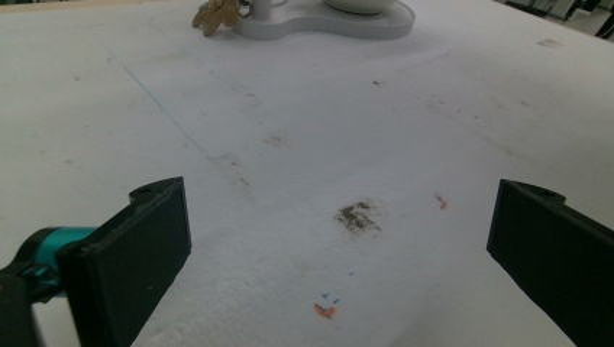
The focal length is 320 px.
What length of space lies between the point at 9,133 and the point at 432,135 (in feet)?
0.89

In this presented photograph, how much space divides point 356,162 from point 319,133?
1.38 inches

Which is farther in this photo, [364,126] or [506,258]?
[364,126]

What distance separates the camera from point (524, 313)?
0.470ft

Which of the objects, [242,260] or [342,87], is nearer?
[242,260]

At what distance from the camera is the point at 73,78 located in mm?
223

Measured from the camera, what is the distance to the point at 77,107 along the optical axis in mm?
201

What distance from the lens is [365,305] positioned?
135 millimetres

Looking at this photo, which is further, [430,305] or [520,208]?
[430,305]

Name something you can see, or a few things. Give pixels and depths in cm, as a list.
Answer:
- keys [213,15]: 30.1 cm

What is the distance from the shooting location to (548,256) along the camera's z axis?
76mm

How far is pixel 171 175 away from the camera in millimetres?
172

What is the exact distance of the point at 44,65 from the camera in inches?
9.02

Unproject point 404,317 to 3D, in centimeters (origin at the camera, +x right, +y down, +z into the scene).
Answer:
(4.2, 6.2, 13.4)

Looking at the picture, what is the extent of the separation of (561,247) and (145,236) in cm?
9.5

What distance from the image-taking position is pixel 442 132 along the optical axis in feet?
0.79

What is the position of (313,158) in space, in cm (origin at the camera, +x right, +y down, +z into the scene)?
(0.4, -1.0, 19.8)

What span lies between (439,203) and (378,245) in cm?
5.4
